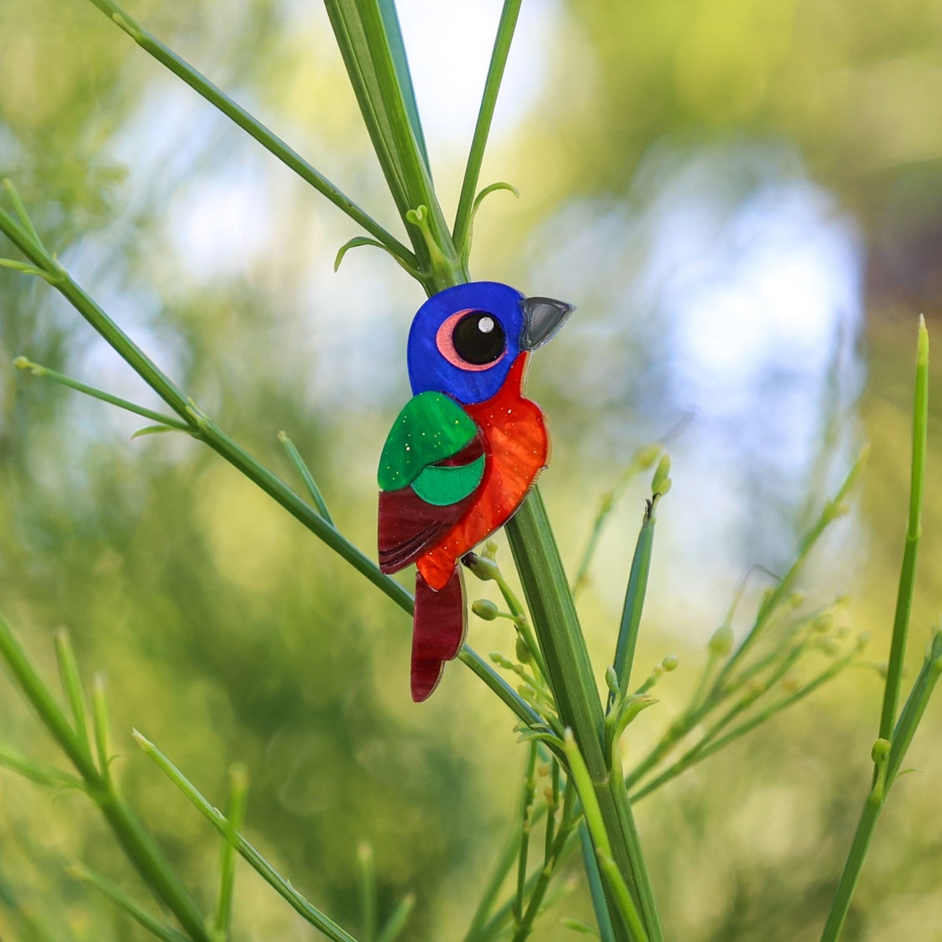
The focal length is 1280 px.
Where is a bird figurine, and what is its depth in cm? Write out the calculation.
Position in the image: (459, 451)
Edges: (414, 699), (493, 281)
Apparent size = sqrt((493 - 414)^2 + (699 - 281)^2) = 425 px
Actual size: about 5.9 cm
Distance from the camera = focal length * actual size / apparent size = 1280 * 5.9 / 425 = 17.8 cm
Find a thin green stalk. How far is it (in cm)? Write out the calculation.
Position in the image: (909, 547)
Edges: (890, 738), (922, 315)
Apparent size = sqrt((922 - 890)^2 + (738 - 315)^2) = 424 px
Actual size: about 5.0 cm
Distance from the camera = focal length * actual size / apparent size = 1280 * 5.0 / 424 = 15.1 cm
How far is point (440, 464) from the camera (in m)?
0.178
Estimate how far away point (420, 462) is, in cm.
17.8
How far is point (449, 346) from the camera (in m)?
0.178
